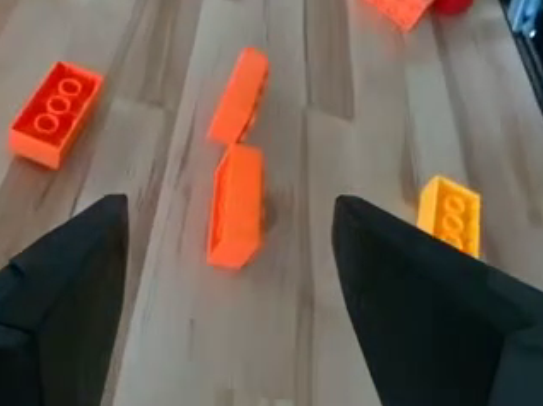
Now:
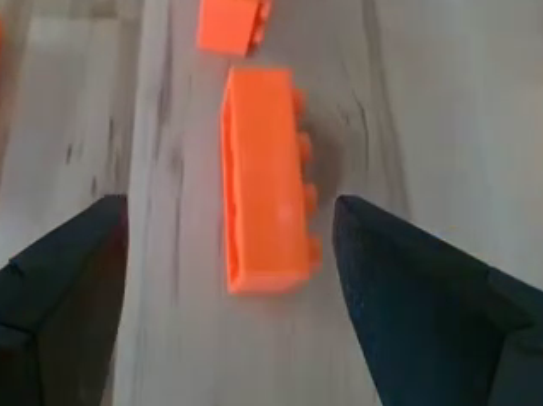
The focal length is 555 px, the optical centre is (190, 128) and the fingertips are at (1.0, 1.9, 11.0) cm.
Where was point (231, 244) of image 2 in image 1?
[213, 238]
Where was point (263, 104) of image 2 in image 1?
[246, 166]
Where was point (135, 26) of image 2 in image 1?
[174, 116]
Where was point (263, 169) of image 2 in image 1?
[242, 195]
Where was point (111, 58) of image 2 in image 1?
[158, 129]
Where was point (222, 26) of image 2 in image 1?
[225, 126]
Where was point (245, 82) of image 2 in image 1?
[238, 152]
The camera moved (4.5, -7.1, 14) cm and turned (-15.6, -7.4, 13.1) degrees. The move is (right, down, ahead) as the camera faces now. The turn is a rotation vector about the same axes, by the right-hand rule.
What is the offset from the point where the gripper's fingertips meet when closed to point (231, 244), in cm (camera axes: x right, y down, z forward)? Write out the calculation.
Same point in image 1: (213, 238)
Lens distortion: small
Corrected for the turn = (213, 238) rotated by (15.6, 7.4, -13.1) degrees = (292, 71)
Parallax in y = 71 - 244 = -173 px
Pixels from centre = 71 - 128 = -57 px
Depth = (focal length * move down - pixels from centre * move ahead) / parallax = (555 * (-7.1) - (-57) * 14) / (-173) = (-3940.5 - (-798)) / (-173) = -3142.5 / (-173) = 18.2 cm
Right of the camera = (x - centre x) * depth / focal length = (231 - 190) * 18.2 / 555 = 1.3 cm
Down from the camera = (y - centre y) * depth / focal length = (244 - 128) * 18.2 / 555 = 3.8 cm
From the fingertips = (right, down, depth) - fingertips = (1.3, 3.8, 18.2) - (1.0, 1.9, 11.0) = (0.3, 1.9, 7.2) cm
Between the fingers? no
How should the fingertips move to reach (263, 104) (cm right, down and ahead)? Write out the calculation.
Same point in image 1: (246, 166)
Lens distortion: small
Corrected for the turn = (246, 166) rotated by (15.6, 7.4, -13.1) degrees = (311, -10)
Parallax in y = -10 - 104 = -114 px
Pixels from centre = -10 - 128 = -138 px
Depth = (focal length * move down - pixels from centre * move ahead) / parallax = (555 * (-7.1) - (-138) * 14) / (-114) = (-3940.5 - (-1932)) / (-114) = -2008.5 / (-114) = 17.6 cm
Right of the camera = (x - centre x) * depth / focal length = (263 - 190) * 17.6 / 555 = 2.3 cm
Down from the camera = (y - centre y) * depth / focal length = (104 - 128) * 17.6 / 555 = -0.8 cm
From the fingertips = (right, down, depth) - fingertips = (2.3, -0.8, 17.6) - (1.0, 1.9, 11.0) = (1.3, -2.7, 6.6) cm
Between the fingers? no
